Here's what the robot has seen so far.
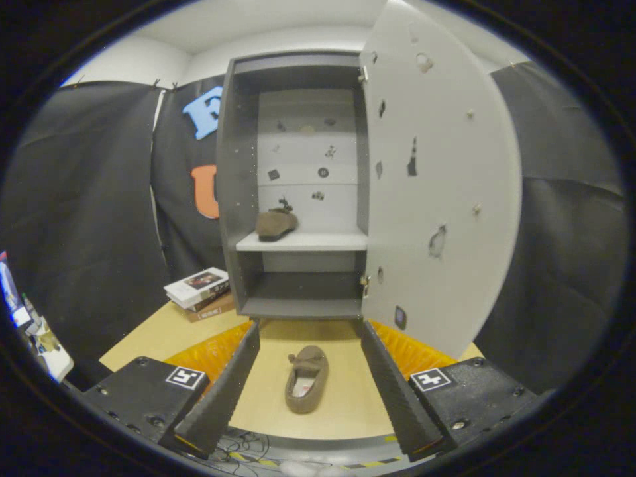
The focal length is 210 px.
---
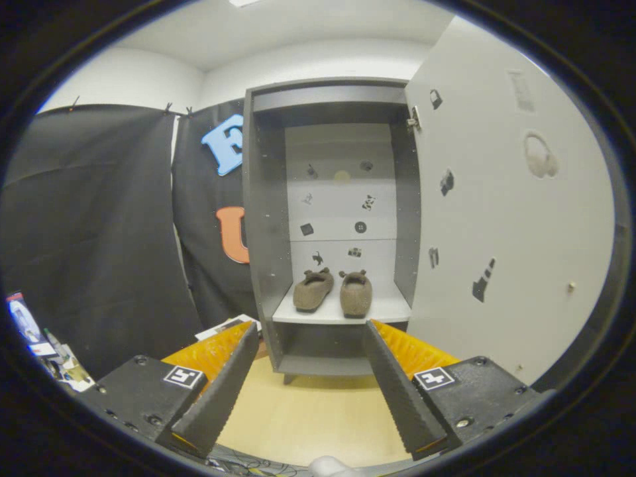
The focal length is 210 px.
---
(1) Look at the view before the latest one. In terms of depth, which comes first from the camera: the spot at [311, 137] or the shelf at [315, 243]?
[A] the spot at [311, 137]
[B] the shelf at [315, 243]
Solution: [B] the shelf at [315, 243]
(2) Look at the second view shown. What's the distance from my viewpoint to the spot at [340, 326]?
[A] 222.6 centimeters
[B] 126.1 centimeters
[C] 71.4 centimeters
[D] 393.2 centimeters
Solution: [C] 71.4 centimeters
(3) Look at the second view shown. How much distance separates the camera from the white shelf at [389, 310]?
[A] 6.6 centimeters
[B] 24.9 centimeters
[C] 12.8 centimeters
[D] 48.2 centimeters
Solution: [D] 48.2 centimeters
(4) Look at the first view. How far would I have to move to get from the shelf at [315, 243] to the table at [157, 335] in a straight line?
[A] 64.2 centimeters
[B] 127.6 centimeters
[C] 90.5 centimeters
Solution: [A] 64.2 centimeters
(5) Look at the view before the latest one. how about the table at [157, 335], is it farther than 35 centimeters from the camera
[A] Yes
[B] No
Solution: [A] Yes
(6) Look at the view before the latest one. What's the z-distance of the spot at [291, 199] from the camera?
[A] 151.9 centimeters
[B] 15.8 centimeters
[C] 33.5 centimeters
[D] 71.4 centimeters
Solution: [D] 71.4 centimeters
